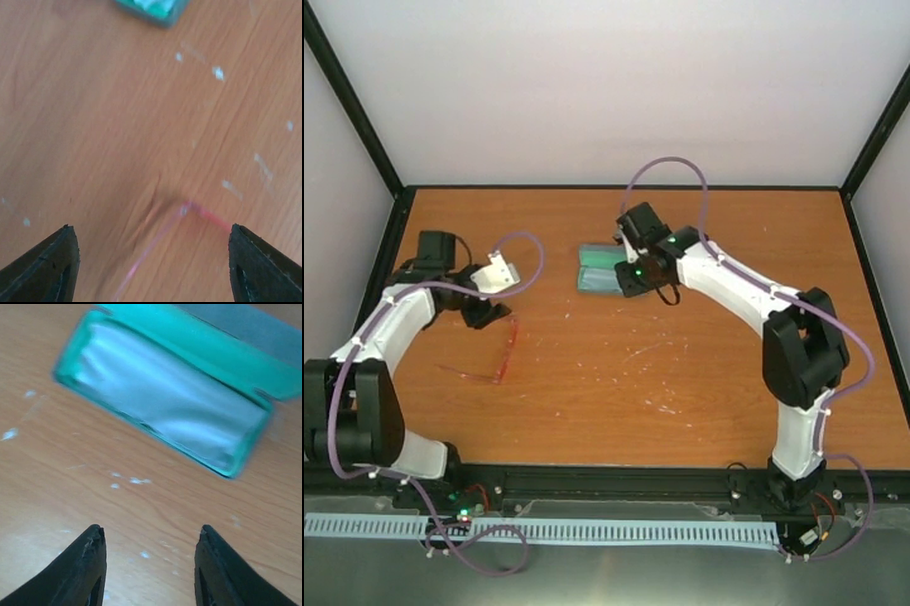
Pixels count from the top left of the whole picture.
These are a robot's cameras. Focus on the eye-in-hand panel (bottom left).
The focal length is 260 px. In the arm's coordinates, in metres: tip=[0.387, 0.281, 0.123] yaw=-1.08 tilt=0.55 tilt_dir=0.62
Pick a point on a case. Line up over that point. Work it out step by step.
Case: at (166, 400)
Spot straight below the gripper: (161, 494)
Error right in the picture ≈ 0.004 m
Error up in the picture ≈ 0.075 m
Picture right, in the arm's axes = (cos(yaw), sin(yaw)) = (cos(-1.08), sin(-1.08)) = (0.471, -0.882)
Picture up, in the arm's axes = (-sin(yaw), cos(yaw)) = (0.882, 0.471)
Move = error right · picture right + error up · picture up = 0.004 · (0.471, -0.882) + 0.075 · (0.882, 0.471) = (0.068, 0.032) m
Target = tip + move = (0.387, 0.281) + (0.068, 0.032) = (0.455, 0.313) m
Distance to move = √(0.068² + 0.032²) = 0.075 m
Lined up already (within 0.02 m)? 0.075 ≥ 0.02, so no
